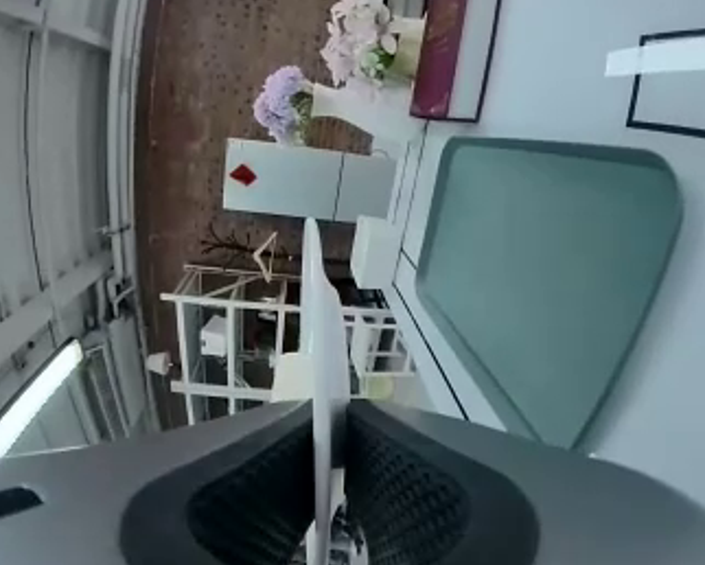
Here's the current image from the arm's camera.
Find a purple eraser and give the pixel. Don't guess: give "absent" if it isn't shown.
absent
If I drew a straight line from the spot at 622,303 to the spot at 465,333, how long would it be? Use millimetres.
213 mm
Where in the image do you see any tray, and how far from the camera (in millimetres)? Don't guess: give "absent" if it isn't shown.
537,287, 275 mm
